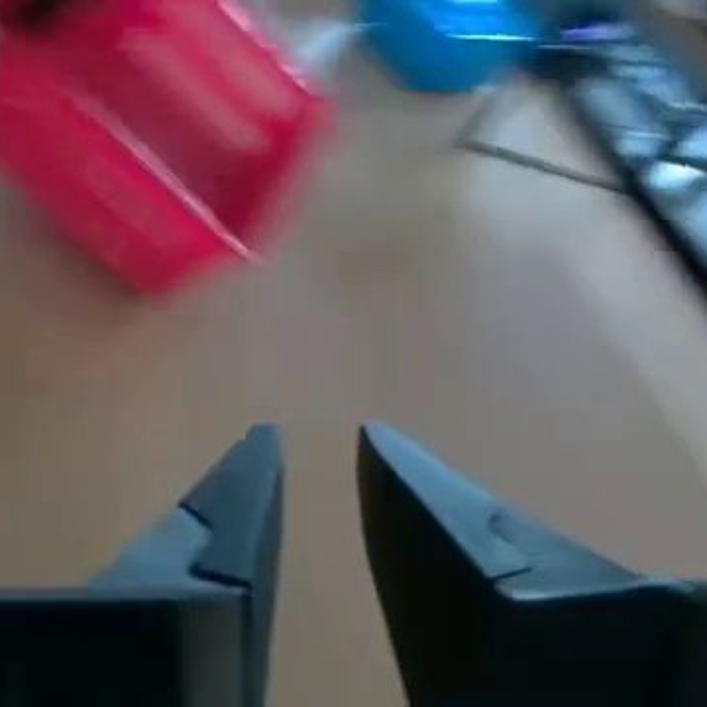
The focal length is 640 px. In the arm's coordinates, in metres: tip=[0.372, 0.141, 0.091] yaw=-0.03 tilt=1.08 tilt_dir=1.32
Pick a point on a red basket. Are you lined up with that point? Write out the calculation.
Red basket: pixel (152, 118)
Spot straight below the gripper: (174, 628)
Gap right in the picture ≈ -0.041 m
Gap up in the picture ≈ 0.164 m
Picture right, in the arm's axes = (cos(yaw), sin(yaw)) = (cos(-0.03), sin(-0.03)) = (1.000, -0.030)
Picture up, in the arm's axes = (-sin(yaw), cos(yaw)) = (0.030, 1.000)
Move = gap right × picture right + gap up × picture up = -0.041 × (1.000, -0.030) + 0.164 × (0.030, 1.000) = (-0.036, 0.165) m
Target = tip + move = (0.372, 0.141) + (-0.036, 0.165) = (0.336, 0.306) m
Length of the move = √((-0.036)² + 0.165²) = 0.169 m
Lined up (within 0.02 m)? 0.169 ≥ 0.02, so no
